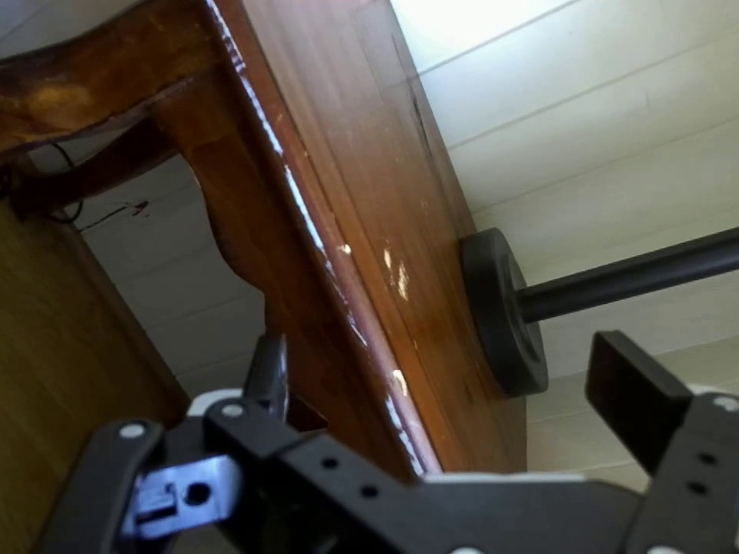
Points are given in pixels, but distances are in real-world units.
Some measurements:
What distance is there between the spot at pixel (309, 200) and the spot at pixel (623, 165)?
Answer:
0.429 m
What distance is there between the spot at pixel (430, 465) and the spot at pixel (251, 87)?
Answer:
0.182 m
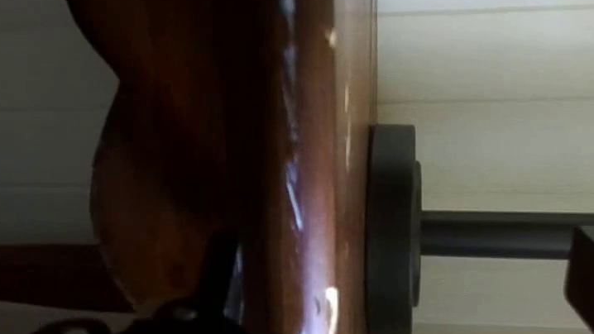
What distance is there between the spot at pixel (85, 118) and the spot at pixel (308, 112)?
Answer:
0.463 m
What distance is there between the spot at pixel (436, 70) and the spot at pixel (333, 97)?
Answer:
0.378 m
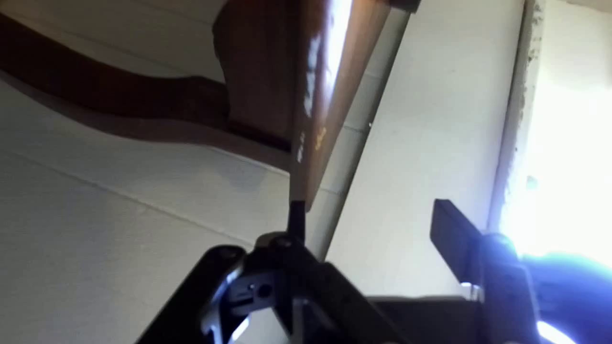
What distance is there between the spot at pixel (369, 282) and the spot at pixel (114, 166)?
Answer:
0.296 m
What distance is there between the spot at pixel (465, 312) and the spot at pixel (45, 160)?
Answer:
0.439 m
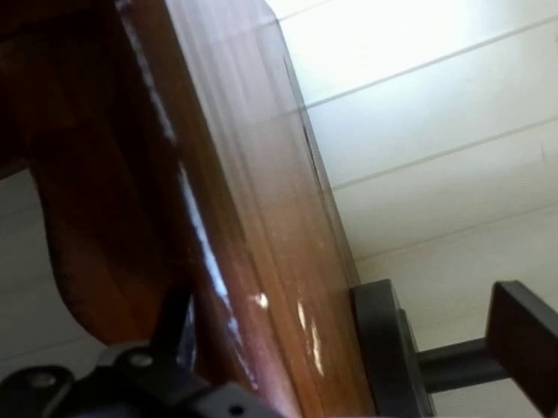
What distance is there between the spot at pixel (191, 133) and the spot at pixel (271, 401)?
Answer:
0.073 m
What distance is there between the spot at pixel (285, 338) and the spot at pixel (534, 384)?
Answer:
0.064 m
